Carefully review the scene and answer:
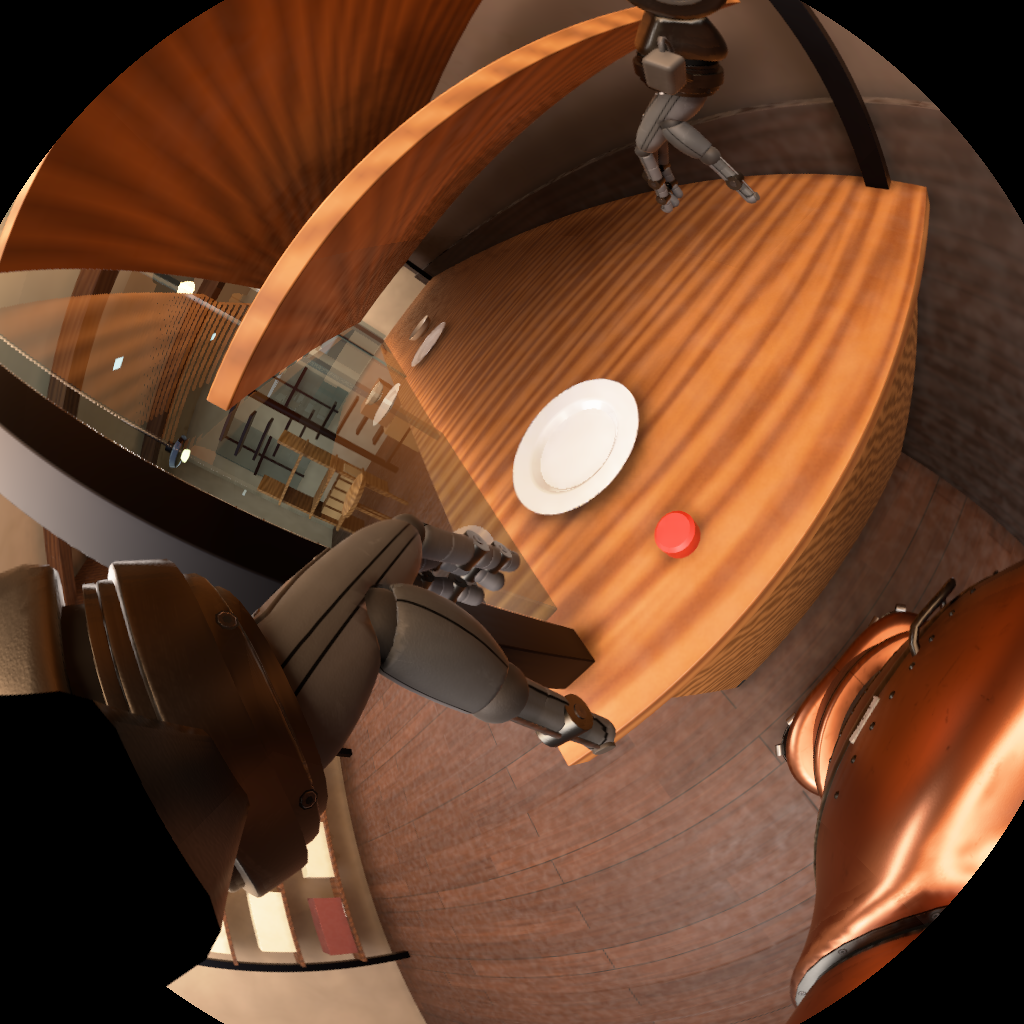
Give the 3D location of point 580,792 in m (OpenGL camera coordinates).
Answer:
(0.271, -1.112, -1.078)

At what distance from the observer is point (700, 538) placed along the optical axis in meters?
0.311

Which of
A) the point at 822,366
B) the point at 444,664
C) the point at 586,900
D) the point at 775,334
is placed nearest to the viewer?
the point at 444,664

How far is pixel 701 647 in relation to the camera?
10.51 inches

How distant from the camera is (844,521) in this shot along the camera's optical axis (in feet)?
1.666

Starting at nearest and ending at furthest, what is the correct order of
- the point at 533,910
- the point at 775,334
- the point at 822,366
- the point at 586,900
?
1. the point at 822,366
2. the point at 775,334
3. the point at 586,900
4. the point at 533,910

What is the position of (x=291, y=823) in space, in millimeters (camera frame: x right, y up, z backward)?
(-30, -42, -28)

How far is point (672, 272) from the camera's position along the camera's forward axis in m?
0.486

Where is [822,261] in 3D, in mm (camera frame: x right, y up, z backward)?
(429, 346, -263)

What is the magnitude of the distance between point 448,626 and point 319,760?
1.67 inches

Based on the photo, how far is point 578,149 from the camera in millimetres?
703

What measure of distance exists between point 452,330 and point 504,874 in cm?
251.3

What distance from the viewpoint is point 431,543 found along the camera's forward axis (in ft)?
0.412

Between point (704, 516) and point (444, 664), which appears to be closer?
point (444, 664)

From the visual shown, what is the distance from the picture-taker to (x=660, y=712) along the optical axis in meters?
1.039

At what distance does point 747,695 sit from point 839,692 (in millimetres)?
560

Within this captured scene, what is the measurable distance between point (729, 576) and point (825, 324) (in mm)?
325

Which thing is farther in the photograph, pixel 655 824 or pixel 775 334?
pixel 655 824

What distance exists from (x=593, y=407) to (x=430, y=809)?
2.273 metres

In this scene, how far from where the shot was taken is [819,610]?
0.783m

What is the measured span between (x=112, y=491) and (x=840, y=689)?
914 mm

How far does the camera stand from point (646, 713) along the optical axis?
0.290 meters
